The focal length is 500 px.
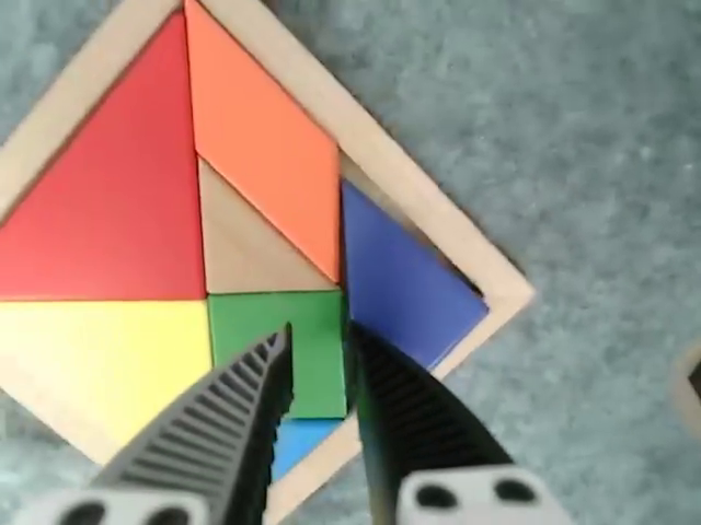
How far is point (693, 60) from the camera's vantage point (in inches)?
4.02

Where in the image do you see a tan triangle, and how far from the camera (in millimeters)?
[246, 246], 116 millimeters

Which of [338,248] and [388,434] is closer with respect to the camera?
[388,434]

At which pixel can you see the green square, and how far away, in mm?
(312, 362), 125 mm

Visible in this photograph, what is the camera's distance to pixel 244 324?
12.2 centimetres

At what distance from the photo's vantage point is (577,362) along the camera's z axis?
0.417 feet

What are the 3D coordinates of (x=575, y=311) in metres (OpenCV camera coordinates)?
(0.058, 0.013, 0.123)

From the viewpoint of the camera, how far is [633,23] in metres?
0.10

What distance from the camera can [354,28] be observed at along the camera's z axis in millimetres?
104

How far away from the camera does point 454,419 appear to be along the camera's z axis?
0.09 m

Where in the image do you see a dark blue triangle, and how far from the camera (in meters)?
[405, 279], 0.119 meters

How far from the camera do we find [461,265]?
11.8cm

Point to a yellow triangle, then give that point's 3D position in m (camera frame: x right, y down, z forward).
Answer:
(104, 354), at (-0.059, 0.024, 0.126)

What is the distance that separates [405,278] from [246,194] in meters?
0.04

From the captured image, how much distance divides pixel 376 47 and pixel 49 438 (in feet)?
0.44

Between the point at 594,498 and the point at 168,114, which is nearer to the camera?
the point at 168,114

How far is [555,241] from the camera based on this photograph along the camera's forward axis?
0.12m

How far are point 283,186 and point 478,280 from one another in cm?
5.1

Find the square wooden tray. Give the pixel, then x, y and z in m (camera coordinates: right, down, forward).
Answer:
(433, 201), at (0.021, -0.013, 0.113)

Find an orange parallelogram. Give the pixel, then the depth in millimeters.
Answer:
[264,143], 109 millimeters

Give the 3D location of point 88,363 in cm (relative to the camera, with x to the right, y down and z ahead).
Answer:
(-6.4, 2.7, 12.7)

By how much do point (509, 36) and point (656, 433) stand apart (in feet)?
0.36
